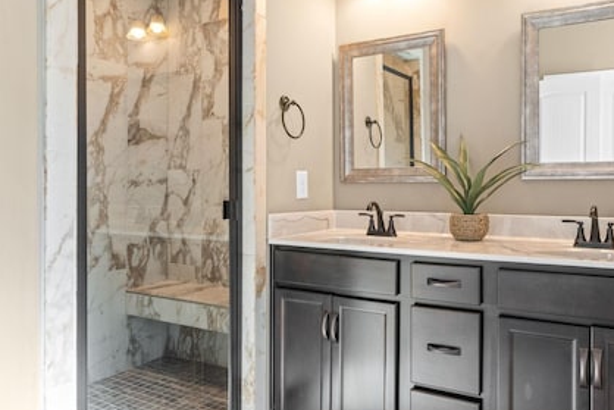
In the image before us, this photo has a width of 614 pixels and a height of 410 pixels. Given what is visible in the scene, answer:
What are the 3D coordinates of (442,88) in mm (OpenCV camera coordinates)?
(666, -568, 2243)

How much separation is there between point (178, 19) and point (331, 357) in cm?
199

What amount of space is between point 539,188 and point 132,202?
224 cm

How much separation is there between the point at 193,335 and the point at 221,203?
0.89 metres

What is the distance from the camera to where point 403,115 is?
7.79 feet

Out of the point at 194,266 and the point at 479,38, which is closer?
the point at 479,38

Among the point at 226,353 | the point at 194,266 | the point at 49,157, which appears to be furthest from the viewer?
the point at 194,266

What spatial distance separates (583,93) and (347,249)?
1.21 m

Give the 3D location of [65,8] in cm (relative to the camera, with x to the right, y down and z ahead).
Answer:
(-65, -54, 135)

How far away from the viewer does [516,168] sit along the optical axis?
1991 mm

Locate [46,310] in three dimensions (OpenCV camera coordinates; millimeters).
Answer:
(-669, 271, 1344)

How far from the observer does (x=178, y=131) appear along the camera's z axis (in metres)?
2.83

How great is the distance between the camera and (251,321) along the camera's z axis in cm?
209

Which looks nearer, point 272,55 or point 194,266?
point 272,55

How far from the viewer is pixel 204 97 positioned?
2.60 meters

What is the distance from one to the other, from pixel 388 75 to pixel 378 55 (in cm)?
13

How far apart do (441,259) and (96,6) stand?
2.39 metres

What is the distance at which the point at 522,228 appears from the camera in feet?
6.72

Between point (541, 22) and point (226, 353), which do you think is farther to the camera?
point (226, 353)

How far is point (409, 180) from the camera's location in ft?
7.74

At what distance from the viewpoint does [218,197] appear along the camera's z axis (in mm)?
2447

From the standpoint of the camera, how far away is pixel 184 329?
287cm

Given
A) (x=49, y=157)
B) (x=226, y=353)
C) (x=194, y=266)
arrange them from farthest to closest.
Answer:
(x=194, y=266) > (x=226, y=353) > (x=49, y=157)
